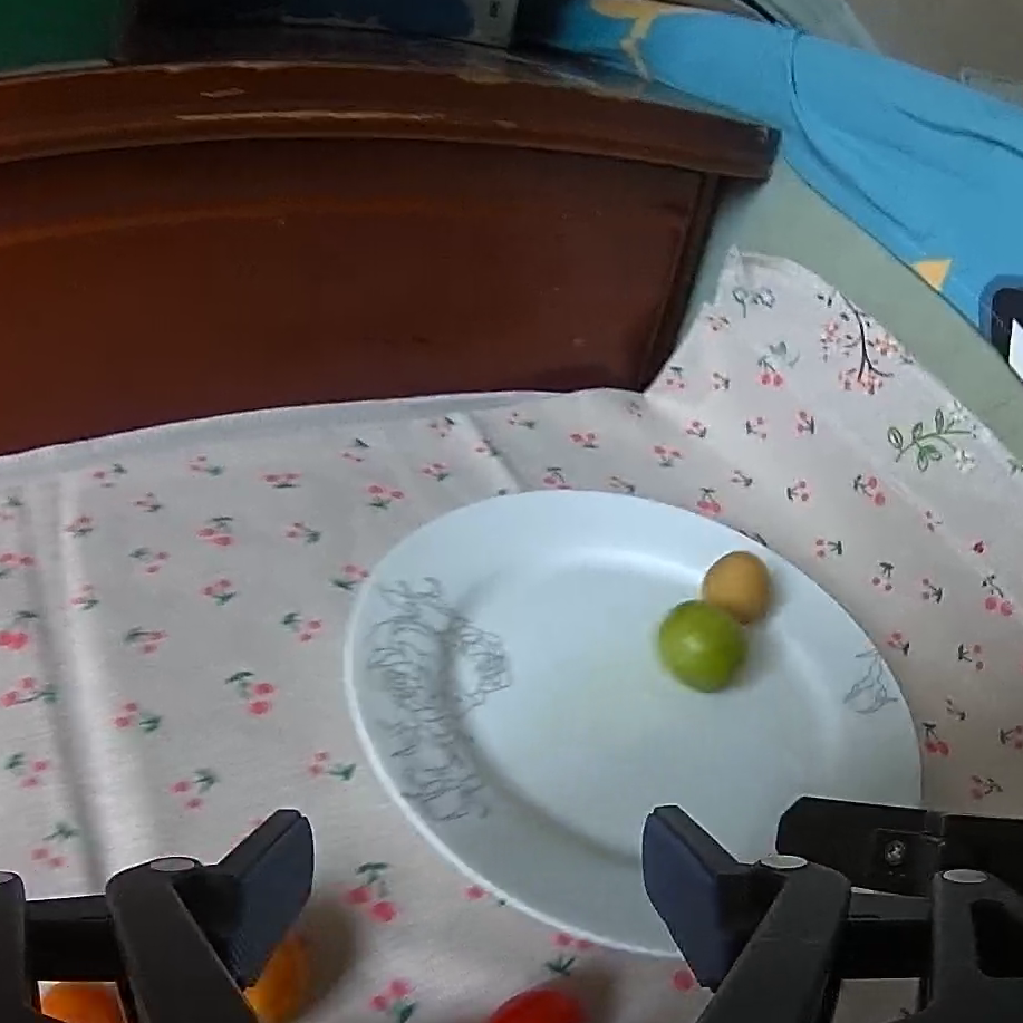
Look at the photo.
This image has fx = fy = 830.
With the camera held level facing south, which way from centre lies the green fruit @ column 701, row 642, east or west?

west

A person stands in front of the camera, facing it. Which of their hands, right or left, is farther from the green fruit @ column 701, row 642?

right

